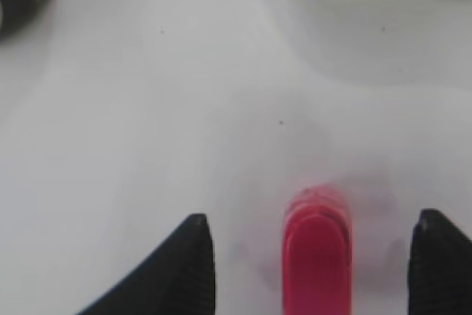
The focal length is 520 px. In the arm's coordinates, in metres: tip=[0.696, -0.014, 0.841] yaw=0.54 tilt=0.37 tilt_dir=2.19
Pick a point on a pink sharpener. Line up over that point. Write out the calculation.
Pink sharpener: at (318, 270)
Spot straight below the gripper: (309, 207)
Offset right in the image ≈ 0.003 m
Offset up in the image ≈ -0.017 m
Image right, in the arm's axes = (cos(yaw), sin(yaw)) = (cos(0.54), sin(0.54)) = (0.858, 0.514)
Image up, in the arm's axes = (-sin(yaw), cos(yaw)) = (-0.514, 0.858)
Move = offset right × image right + offset up × image up = 0.003 × (0.858, 0.514) + (-0.017) × (-0.514, 0.858) = (0.011, -0.013) m
Target = tip + move = (0.696, -0.014) + (0.011, -0.013) = (0.707, -0.027) m
Length of the move = √(0.011² + (-0.013)²) = 0.017 m
Lined up before moving (within 0.02 m)? 0.017 < 0.02, so yes
